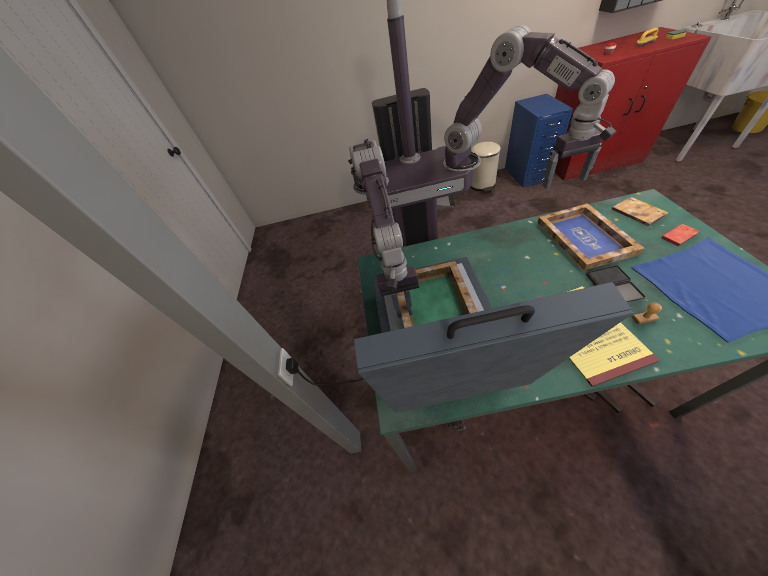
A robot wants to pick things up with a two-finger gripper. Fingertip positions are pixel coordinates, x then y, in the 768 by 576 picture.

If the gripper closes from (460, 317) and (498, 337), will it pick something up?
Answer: Yes

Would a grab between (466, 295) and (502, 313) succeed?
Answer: No

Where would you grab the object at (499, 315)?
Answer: [[492, 349], [497, 301]]

